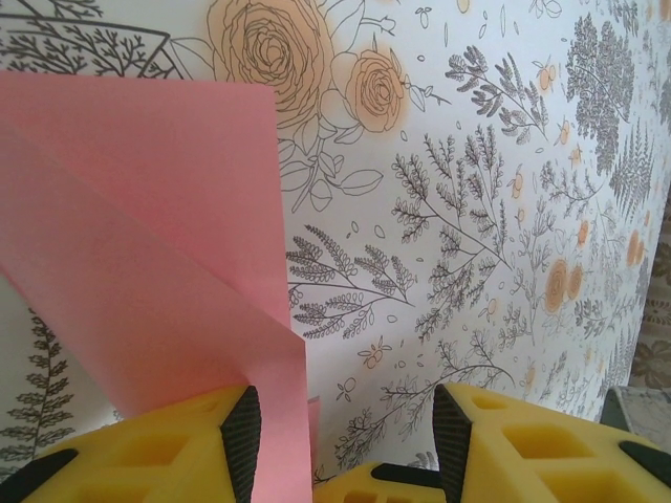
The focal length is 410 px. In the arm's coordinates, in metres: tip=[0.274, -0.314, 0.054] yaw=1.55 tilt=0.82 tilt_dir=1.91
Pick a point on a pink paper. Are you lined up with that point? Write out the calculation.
Pink paper: at (143, 235)
Spot straight below the gripper: (266, 359)
Gap right in the picture ≈ -0.029 m
Gap up in the picture ≈ 0.039 m
Picture right, in the arm's axes = (cos(yaw), sin(yaw)) = (cos(1.55), sin(1.55)) = (0.021, 1.000)
Picture up, in the arm's axes = (-sin(yaw), cos(yaw)) = (-1.000, 0.021)
Move = gap right · picture right + gap up · picture up = -0.029 · (0.021, 1.000) + 0.039 · (-1.000, 0.021) = (-0.040, -0.028) m
Goal = tip + move = (0.274, -0.314) + (-0.040, -0.028) = (0.234, -0.342) m
Distance to move = √((-0.040)² + (-0.028)²) = 0.049 m
Lined up (within 0.02 m)? 0.049 ≥ 0.02, so no
